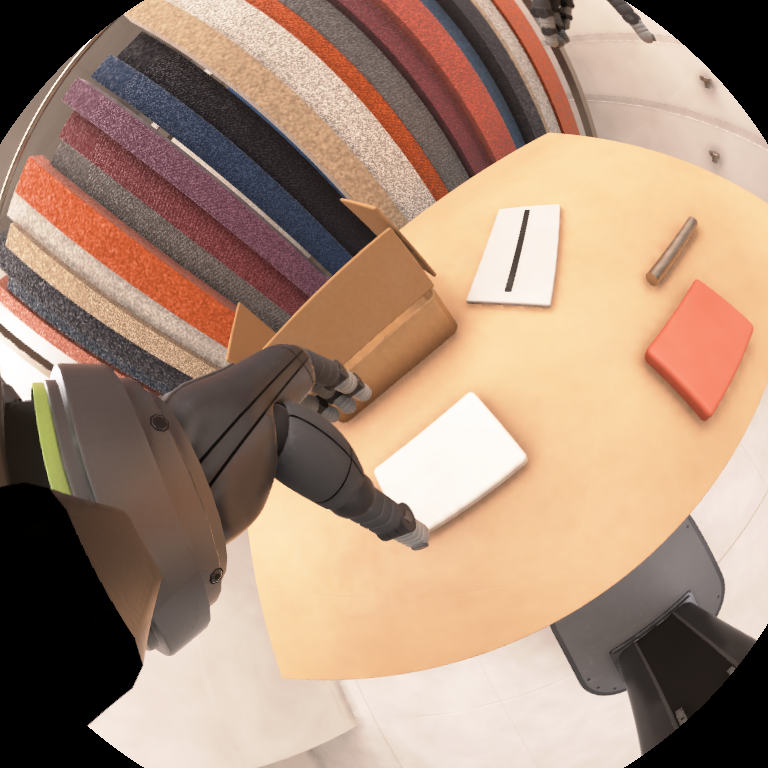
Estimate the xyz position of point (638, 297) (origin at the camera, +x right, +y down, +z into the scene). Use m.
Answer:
(0.246, -0.083, 0.172)

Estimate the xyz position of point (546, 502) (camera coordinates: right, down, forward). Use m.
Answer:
(0.121, 0.088, 0.165)

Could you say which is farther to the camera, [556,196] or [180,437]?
[556,196]

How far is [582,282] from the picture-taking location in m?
0.218

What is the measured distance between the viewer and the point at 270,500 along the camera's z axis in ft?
1.138

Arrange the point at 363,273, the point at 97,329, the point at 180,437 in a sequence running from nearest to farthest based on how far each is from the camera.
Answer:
the point at 180,437, the point at 363,273, the point at 97,329

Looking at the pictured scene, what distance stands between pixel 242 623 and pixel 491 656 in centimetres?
96.3

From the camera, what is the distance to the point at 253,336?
287 mm

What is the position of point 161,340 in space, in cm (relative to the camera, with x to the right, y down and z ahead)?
(-57.2, -11.2, 53.2)

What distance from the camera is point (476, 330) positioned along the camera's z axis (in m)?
0.275

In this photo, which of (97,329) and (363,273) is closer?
(363,273)

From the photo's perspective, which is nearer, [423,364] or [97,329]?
[423,364]

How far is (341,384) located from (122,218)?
722 millimetres

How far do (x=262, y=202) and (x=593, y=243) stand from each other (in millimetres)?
621

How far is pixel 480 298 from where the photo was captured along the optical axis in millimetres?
282

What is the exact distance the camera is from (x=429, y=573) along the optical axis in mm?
188

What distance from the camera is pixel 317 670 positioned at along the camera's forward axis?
178 mm

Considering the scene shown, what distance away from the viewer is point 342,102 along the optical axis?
12.85 inches

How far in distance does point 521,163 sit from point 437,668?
1529mm

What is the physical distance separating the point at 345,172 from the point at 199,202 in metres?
0.314

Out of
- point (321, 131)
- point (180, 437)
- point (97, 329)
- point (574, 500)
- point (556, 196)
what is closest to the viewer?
point (180, 437)

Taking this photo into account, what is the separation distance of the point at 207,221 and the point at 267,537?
645mm

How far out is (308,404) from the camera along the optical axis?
16.7cm
